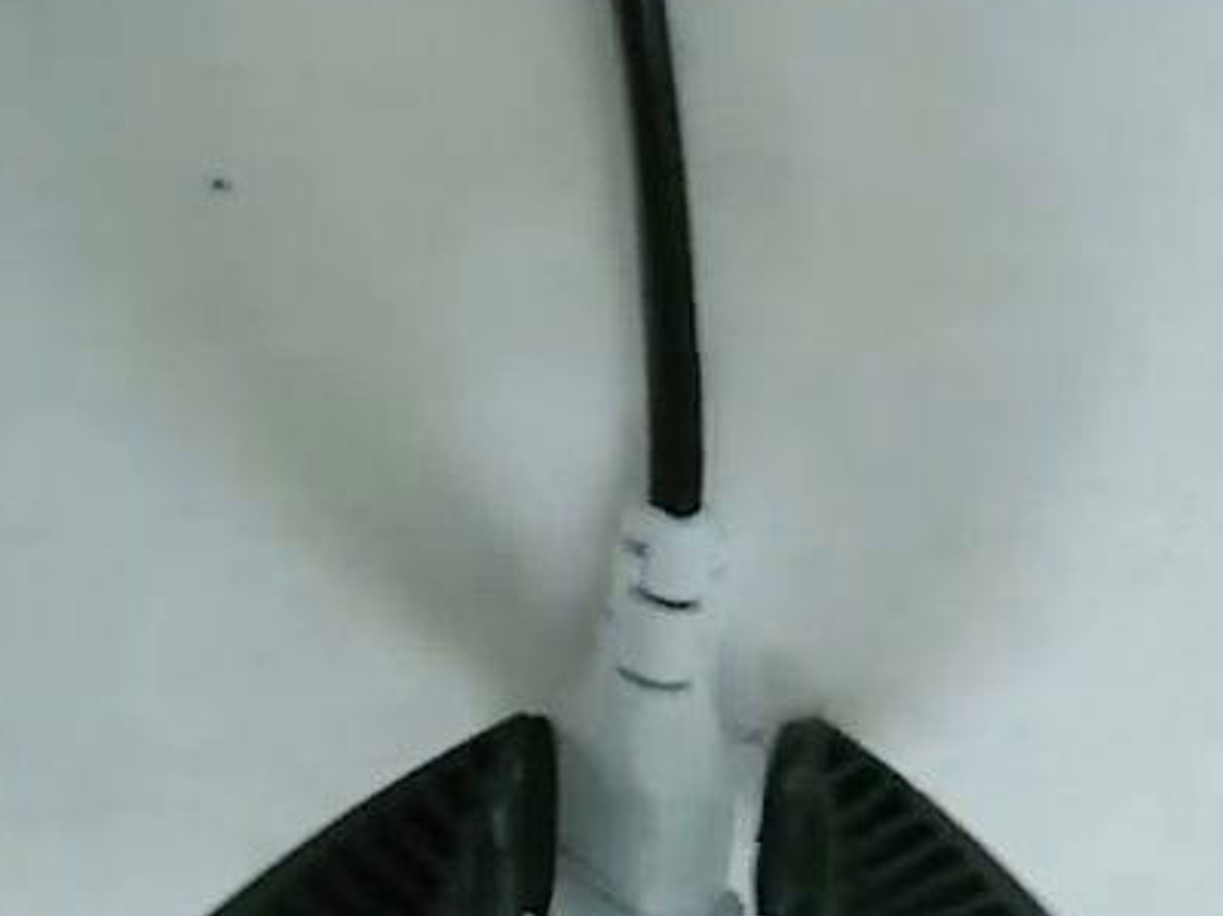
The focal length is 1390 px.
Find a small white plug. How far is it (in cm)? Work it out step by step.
Pixel: (648, 902)
Edges: (563, 783), (733, 804)
Apparent size = √((733 - 563)² + (804 - 783)²) = 171 px
True size ≈ 1.6 cm
Distance from the camera = focal length · true size / apparent size = 1390 · 1.6 / 171 = 13.0 cm
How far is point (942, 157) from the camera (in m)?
0.094
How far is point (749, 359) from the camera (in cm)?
10.4
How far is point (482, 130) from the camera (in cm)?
9.8
